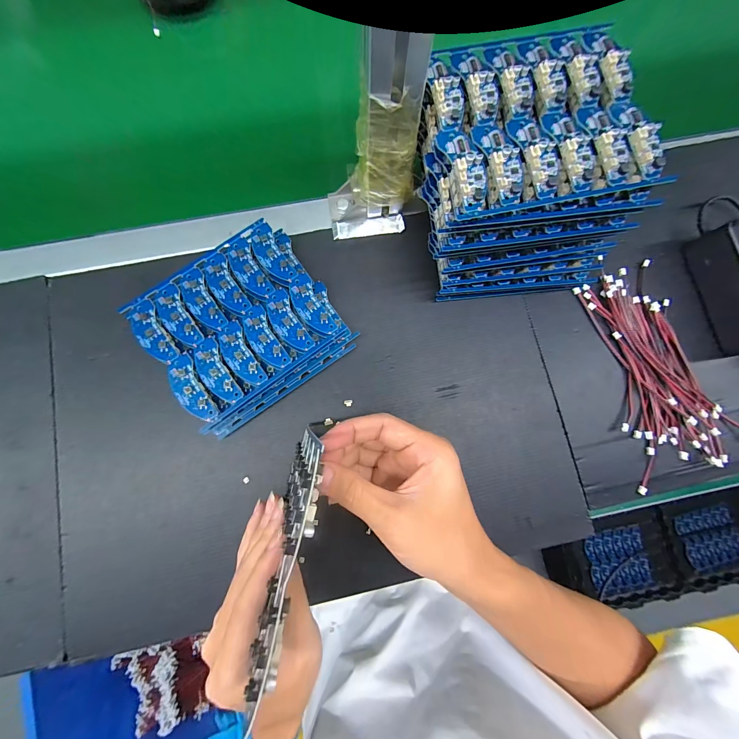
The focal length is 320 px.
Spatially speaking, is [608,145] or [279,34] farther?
[279,34]

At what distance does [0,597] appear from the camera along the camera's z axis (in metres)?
0.283

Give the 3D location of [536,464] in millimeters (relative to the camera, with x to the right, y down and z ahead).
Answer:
(165, 94, 313)

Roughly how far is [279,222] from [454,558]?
0.357 m

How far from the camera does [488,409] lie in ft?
1.048

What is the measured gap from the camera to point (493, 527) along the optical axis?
294 millimetres

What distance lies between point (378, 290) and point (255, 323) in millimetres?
131

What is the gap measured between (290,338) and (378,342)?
0.088 m

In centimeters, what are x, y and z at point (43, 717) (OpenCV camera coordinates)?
(-72.8, 77.8, 70.7)

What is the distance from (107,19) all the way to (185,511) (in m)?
0.871

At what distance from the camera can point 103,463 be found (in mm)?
304

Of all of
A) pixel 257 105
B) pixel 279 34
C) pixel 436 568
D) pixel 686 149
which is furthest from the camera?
pixel 257 105

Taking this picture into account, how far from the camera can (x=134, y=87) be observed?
682 mm

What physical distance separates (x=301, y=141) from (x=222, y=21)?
26.5 centimetres

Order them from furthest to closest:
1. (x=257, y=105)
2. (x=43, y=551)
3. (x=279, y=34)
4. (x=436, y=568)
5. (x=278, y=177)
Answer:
1. (x=278, y=177)
2. (x=257, y=105)
3. (x=279, y=34)
4. (x=43, y=551)
5. (x=436, y=568)

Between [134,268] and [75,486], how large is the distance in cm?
22.4

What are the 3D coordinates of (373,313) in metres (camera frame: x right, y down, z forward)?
(0.004, -0.058, 0.330)

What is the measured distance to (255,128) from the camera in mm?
823

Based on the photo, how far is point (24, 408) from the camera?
30.7 cm

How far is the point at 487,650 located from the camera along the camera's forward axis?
0.300 m

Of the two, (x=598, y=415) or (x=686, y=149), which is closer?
(x=598, y=415)

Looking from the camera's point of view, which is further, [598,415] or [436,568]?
[598,415]

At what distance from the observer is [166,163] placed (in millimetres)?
837
